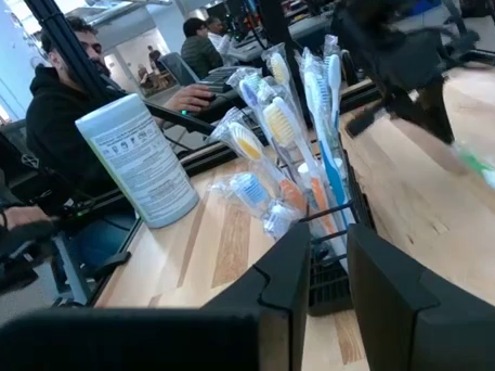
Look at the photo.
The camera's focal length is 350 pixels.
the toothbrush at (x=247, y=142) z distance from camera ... 230 mm
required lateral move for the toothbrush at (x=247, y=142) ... left
